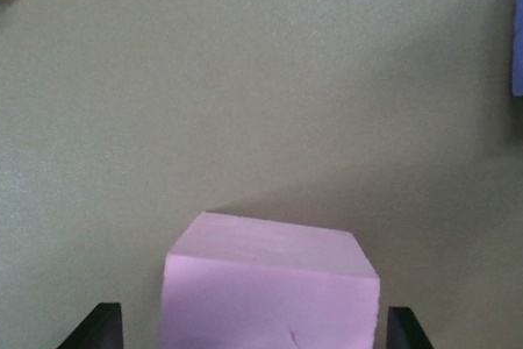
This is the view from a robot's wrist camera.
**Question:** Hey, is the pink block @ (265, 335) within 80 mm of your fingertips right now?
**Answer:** yes

